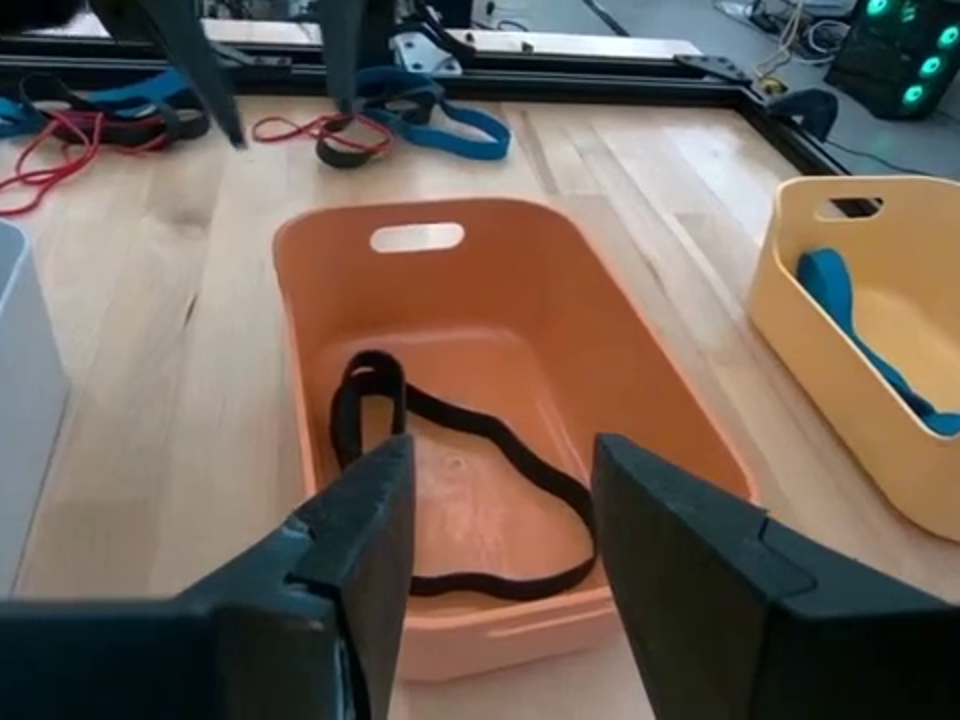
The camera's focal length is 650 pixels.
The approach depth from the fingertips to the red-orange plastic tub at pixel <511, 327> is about 0.244 m.
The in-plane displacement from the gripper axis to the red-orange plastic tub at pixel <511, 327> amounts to 0.030 m right and 0.054 m down.
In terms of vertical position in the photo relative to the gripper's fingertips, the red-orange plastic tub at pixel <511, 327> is further up.
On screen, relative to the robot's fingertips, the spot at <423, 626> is lower.
